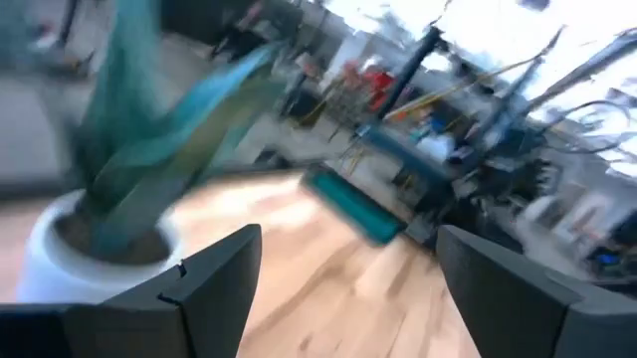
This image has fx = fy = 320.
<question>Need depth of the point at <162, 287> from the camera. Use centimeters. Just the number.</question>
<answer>6.4</answer>
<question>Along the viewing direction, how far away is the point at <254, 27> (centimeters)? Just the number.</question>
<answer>277.1</answer>
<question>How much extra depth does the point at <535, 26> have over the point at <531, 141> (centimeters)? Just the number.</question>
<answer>214.3</answer>
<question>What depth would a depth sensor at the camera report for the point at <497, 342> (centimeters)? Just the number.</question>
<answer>7.7</answer>
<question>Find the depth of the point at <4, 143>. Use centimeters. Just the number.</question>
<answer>150.9</answer>
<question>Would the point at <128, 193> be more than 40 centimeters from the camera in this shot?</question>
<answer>No.</answer>
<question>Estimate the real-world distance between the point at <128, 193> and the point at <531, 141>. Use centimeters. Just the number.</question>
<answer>65.3</answer>
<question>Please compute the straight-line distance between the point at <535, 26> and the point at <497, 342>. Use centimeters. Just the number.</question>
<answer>350.0</answer>
